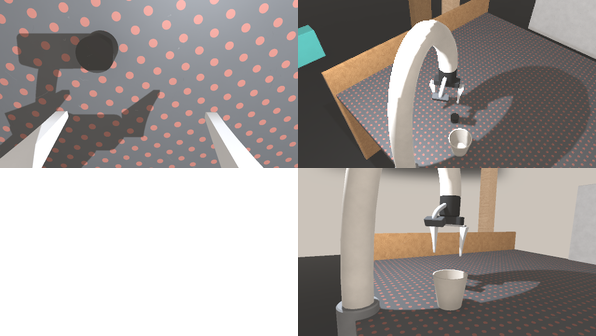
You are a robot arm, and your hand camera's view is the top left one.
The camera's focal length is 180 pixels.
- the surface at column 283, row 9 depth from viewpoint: 18.0 cm.
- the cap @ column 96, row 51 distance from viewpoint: 16.5 cm.
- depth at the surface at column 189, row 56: 20.0 cm.
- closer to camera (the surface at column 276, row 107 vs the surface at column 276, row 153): The surface at column 276, row 107.
